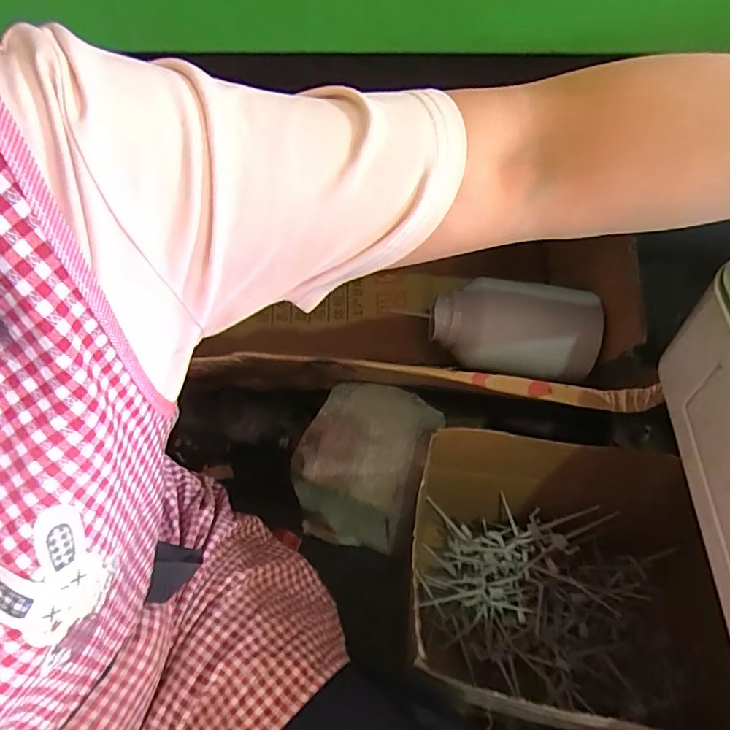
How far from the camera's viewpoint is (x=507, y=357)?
0.705m

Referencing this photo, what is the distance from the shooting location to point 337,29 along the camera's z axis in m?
0.365

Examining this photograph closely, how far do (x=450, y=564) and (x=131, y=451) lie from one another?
65.5 centimetres

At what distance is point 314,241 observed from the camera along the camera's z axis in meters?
0.242

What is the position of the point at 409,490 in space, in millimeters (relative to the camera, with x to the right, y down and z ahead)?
(65, 185, 757)

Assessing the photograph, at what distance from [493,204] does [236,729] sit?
0.403 meters

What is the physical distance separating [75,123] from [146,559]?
27.7cm

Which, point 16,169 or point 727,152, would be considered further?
point 727,152

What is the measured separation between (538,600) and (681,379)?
0.454m

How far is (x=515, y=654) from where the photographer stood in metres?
0.705

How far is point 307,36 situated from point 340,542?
756 millimetres

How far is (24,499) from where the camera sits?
211 millimetres

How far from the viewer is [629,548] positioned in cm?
79.6

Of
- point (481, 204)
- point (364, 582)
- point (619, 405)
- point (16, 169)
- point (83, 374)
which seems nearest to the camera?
point (16, 169)

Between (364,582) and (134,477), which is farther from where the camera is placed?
(364,582)

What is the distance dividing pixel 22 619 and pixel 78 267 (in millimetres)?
151

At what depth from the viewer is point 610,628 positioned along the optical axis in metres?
0.740

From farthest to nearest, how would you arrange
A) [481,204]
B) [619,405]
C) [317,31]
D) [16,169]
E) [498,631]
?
[498,631]
[619,405]
[317,31]
[481,204]
[16,169]

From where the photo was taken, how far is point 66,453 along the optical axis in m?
0.213

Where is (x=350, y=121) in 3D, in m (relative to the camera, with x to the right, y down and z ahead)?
(-0.006, -0.109, 0.232)

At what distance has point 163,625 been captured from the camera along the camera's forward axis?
1.301 ft

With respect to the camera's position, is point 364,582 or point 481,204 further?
point 364,582

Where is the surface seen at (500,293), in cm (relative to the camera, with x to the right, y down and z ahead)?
(18.0, -9.6, 68.7)
